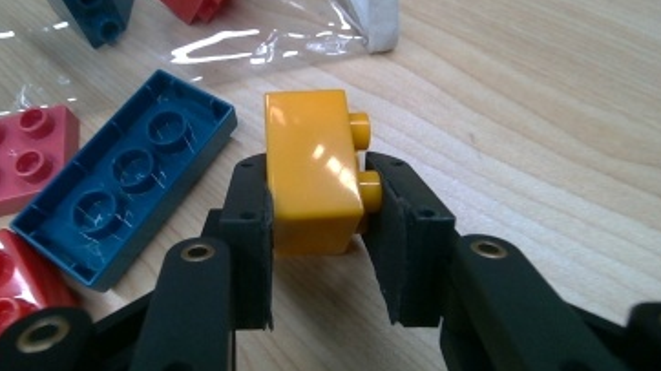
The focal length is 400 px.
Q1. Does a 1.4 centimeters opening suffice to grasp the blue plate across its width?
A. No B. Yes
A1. A

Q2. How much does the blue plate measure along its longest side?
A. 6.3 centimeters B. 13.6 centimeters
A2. A

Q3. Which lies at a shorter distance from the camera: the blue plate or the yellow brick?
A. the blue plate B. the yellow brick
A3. B

